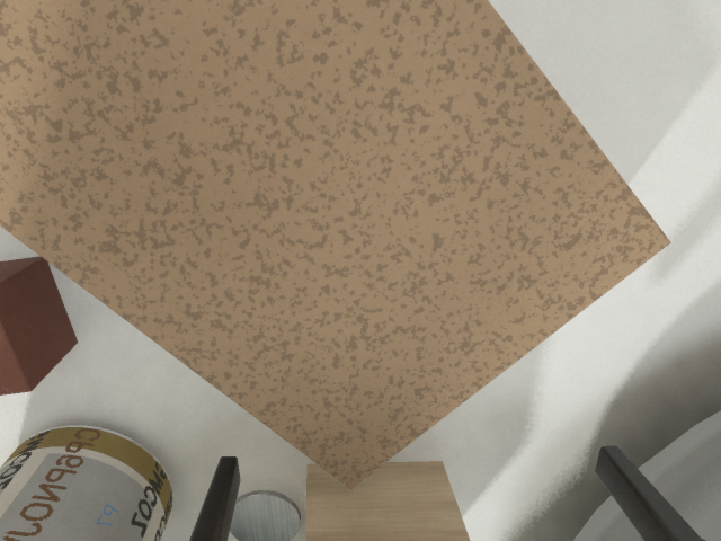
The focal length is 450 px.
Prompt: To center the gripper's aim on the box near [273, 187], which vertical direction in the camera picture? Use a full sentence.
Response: For the fingers to point right at the box near [273, 187], the wrist-cam view says move up.

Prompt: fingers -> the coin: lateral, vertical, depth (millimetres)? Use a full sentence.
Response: To bring the fingertips to the coin, the gripper must move 44 millimetres left, 47 millimetres down and 23 millimetres forward.

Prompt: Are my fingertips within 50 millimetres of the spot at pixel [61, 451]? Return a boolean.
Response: False

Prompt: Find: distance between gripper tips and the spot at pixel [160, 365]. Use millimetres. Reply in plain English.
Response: Straight-line range from the fingertips to the spot at pixel [160, 365]: 78 millimetres.

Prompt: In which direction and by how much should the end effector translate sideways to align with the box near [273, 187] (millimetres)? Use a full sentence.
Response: Centering the tool tip on the box near [273, 187] calls for a sideways translation of 34 millimetres left.

